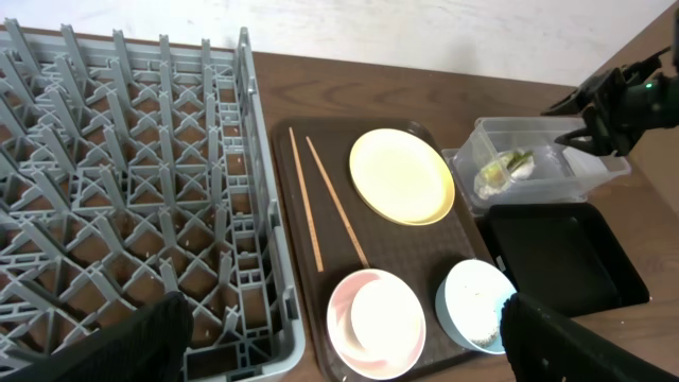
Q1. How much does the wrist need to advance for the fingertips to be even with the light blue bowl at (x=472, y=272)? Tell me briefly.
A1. 12.6 in along the approach axis.

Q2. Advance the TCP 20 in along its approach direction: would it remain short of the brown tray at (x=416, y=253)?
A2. no

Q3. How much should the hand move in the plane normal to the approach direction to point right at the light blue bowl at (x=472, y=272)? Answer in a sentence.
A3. It's 7.4 in to the right and 9.7 in down in the gripper's frame.

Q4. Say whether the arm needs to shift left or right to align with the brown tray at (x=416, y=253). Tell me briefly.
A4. Going by the photo, right.

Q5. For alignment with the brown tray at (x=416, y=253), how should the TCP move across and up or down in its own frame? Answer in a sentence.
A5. To center the brown tray at (x=416, y=253) on the tool axis, the gripper moves 4.4 in to the right and 9.2 in down.

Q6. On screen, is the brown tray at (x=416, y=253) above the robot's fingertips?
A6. Yes.

